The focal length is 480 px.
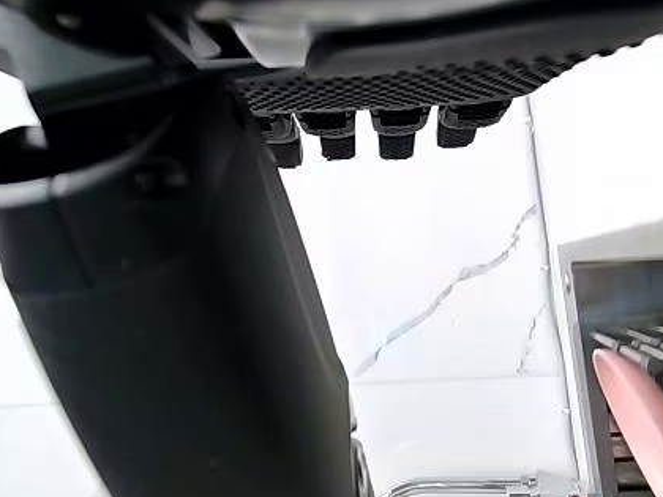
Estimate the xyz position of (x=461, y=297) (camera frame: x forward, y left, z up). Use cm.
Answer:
(69.0, -19.3, -7.2)

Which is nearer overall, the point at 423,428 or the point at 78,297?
the point at 78,297

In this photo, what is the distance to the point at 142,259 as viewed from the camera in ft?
0.165

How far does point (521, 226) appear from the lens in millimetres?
671

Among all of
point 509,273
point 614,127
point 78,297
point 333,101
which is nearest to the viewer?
point 78,297

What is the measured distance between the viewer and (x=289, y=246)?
0.065 metres

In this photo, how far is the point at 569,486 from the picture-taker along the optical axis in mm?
632

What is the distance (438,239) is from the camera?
706mm

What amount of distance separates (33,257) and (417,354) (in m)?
0.693

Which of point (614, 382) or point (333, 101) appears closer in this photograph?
point (333, 101)

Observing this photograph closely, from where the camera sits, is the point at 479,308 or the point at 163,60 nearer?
the point at 163,60

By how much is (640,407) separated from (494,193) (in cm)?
37.2

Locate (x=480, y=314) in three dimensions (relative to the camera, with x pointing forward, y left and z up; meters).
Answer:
(0.680, -0.218, -0.096)

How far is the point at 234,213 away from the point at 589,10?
46mm

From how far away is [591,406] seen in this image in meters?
0.511

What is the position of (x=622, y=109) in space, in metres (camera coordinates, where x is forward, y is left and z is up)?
(0.361, -0.228, 0.109)

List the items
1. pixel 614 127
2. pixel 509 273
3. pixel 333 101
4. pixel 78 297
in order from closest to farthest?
pixel 78 297 < pixel 333 101 < pixel 614 127 < pixel 509 273

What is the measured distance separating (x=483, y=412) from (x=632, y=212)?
1.327ft

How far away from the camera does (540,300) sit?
65.6 cm

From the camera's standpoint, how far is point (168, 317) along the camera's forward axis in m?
0.052

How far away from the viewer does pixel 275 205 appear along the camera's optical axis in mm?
64

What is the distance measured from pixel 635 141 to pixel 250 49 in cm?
37.2

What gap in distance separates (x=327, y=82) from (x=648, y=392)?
1.399ft
